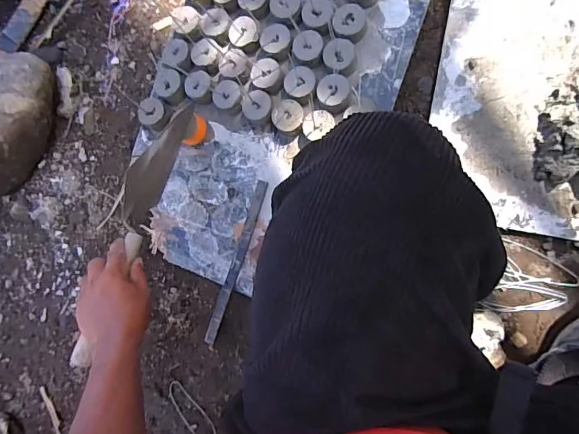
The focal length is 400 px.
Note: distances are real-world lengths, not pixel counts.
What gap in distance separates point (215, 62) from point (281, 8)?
0.147 m

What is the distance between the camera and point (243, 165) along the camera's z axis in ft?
2.313

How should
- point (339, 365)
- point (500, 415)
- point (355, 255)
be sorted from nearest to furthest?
1. point (355, 255)
2. point (339, 365)
3. point (500, 415)

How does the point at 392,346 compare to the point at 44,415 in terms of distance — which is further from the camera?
the point at 44,415

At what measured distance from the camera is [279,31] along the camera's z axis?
66.2 centimetres

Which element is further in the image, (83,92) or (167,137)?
(83,92)

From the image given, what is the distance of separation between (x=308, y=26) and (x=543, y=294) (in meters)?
0.593

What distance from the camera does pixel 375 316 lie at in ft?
0.843

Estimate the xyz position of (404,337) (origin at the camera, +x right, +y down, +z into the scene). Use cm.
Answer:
(7.7, 8.1, 26.5)

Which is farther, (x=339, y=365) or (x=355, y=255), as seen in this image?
(x=339, y=365)

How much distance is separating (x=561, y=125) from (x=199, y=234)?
0.610 metres

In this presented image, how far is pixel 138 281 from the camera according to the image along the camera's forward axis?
22.87 inches

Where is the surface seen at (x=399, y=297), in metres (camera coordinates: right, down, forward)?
(0.070, 0.051, 0.250)

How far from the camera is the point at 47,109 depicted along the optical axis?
816 mm

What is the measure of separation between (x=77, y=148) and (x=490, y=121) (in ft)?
2.643

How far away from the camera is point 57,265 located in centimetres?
82.9

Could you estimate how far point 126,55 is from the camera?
82.5 centimetres

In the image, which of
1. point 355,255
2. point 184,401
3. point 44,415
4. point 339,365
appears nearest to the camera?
point 355,255

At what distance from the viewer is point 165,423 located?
710 millimetres

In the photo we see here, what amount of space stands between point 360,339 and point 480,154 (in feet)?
1.588

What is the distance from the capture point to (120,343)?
51.1 cm

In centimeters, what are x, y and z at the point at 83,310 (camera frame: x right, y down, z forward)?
(-27.2, 12.4, 53.8)

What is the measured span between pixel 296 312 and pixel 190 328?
1.582 ft
